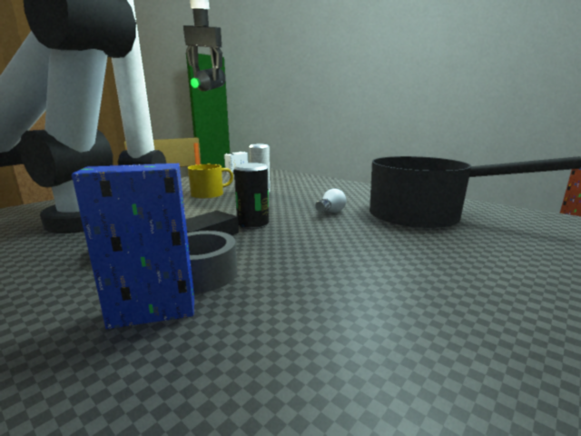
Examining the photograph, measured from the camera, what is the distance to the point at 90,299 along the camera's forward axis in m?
0.41

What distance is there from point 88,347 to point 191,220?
11.55 inches

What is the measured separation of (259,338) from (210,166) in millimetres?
676

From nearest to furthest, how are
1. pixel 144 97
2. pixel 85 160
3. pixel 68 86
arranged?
pixel 68 86 → pixel 85 160 → pixel 144 97

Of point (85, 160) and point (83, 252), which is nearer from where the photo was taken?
point (83, 252)

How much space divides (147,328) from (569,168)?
0.72 m

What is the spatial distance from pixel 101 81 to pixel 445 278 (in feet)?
2.13

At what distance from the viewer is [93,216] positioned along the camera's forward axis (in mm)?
311

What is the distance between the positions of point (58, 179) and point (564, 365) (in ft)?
2.52

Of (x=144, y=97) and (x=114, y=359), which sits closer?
(x=114, y=359)

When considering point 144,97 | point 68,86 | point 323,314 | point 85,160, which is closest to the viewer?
point 323,314

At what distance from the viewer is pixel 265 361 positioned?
0.30 meters

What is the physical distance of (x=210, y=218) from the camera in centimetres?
59.7

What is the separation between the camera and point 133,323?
0.35m

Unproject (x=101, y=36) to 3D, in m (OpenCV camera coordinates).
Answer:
(-0.298, -0.285, 0.507)

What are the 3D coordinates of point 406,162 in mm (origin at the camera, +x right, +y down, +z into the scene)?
(285, -138, 795)

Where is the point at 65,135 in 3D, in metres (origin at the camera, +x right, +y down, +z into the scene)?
(-0.403, -0.147, 0.579)

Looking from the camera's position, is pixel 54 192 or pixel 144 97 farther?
pixel 144 97

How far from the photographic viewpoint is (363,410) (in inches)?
10.04

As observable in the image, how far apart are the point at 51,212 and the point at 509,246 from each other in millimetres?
855

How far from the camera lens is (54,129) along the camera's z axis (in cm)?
57.2

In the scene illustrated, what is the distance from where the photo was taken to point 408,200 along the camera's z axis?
637mm

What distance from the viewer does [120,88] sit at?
69.2 centimetres
